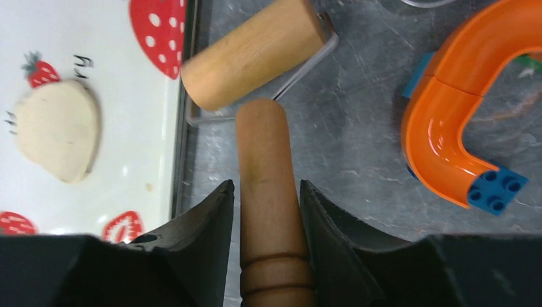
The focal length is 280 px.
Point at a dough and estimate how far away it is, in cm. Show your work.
Position in the image: (57, 115)
Edge pixels: (56, 82), (59, 178)
Apparent size = sqrt((59 - 56)^2 + (178 - 82)^2) = 96 px
Actual size: about 9.4 cm
Distance from the camera = focal length * actual size / apparent size = 280 * 9.4 / 96 = 27.4 cm
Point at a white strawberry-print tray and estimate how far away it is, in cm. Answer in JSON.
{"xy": [106, 43], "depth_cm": 22.7}
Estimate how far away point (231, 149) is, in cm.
23.6
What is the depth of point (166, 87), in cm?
22.8
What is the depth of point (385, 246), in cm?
6.2
